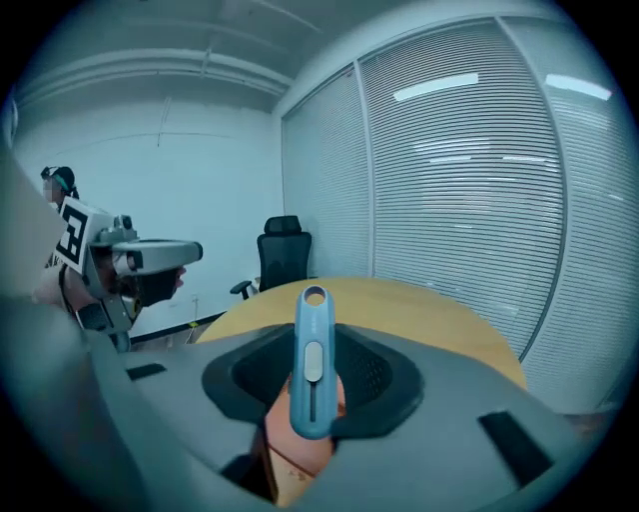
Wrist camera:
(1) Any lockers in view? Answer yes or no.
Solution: No
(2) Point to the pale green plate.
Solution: I don't see the pale green plate anywhere in the frame.
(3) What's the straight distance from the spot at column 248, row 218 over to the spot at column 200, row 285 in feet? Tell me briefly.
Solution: Straight line: 3 ft.
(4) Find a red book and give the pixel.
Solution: I can't find the red book in this picture.
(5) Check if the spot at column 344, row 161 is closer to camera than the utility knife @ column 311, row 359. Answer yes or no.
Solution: No
